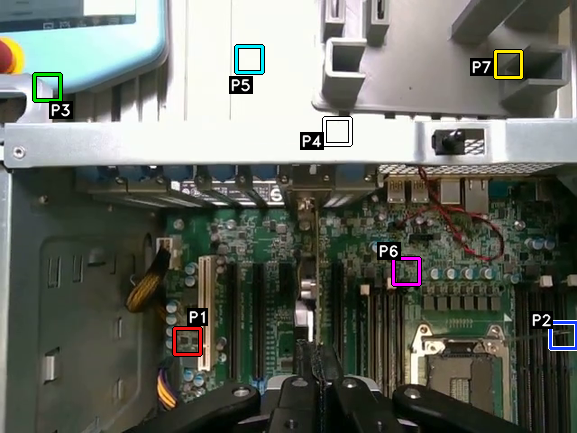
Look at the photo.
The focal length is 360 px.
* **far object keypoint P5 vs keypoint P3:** keypoint P5
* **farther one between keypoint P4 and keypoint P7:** keypoint P7
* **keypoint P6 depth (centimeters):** 27.9
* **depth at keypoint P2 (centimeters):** 27.4
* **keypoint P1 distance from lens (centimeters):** 27.9
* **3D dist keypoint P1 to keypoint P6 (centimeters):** 18.0
